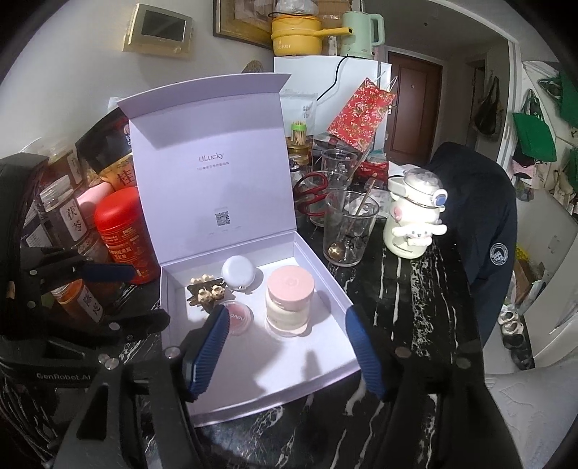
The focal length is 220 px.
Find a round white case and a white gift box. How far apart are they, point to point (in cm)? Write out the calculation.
Round white case: at (238, 271), depth ≈ 31.2 cm
White gift box: at (289, 361), depth ≈ 25.0 cm
Difference across the image ≈ 12.9 cm
Depth difference = 31.2 − 25.0 = 6.2 cm
Straight-line distance = √(difference across the image² + depth difference²) = √(12.9² + 6.2²) = 14.3 cm
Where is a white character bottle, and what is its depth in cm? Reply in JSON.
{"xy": [412, 219], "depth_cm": 32.8}
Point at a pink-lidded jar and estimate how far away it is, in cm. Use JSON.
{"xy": [289, 295], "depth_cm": 22.1}
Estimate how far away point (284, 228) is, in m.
0.352
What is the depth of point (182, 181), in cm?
27.0
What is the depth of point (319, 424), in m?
0.188
